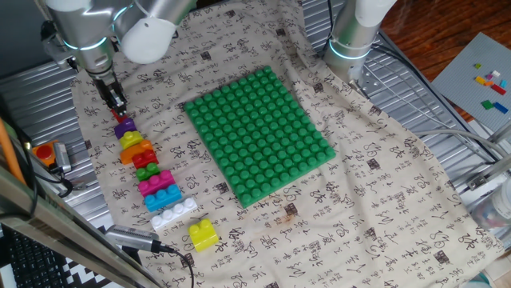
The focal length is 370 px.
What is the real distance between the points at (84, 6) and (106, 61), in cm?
17.1
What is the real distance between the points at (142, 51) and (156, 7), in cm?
9.8
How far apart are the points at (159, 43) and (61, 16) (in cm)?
20.2
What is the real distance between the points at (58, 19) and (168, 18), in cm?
23.6
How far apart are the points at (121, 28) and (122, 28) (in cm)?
0.3
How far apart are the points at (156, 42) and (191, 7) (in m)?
0.10
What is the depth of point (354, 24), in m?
0.97
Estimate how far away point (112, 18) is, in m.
0.77
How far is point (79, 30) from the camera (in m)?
0.78
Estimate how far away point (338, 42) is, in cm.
104.8
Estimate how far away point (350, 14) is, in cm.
95.5
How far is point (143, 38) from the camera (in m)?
0.73
